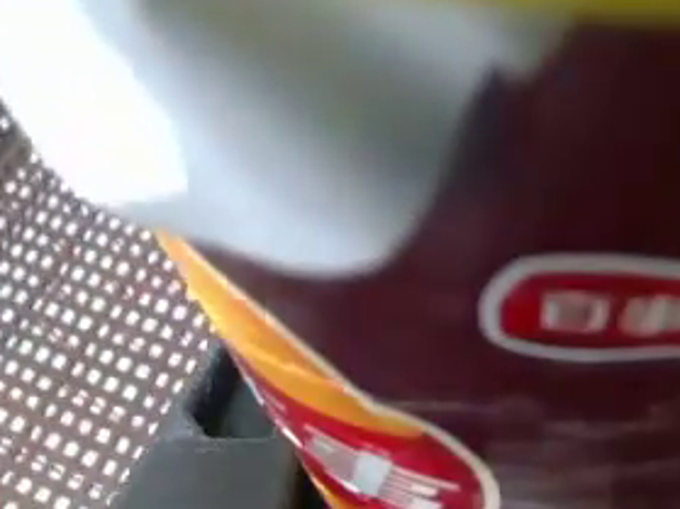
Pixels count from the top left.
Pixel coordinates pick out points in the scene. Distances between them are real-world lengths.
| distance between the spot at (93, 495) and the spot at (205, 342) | 3 inches |
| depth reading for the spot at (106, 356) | 16 inches |
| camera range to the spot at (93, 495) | 14 inches |
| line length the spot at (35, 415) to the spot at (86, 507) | 2 inches |
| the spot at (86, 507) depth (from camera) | 14 inches |
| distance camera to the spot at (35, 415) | 15 inches |
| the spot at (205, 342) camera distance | 15 inches |
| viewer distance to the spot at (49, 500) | 14 inches |
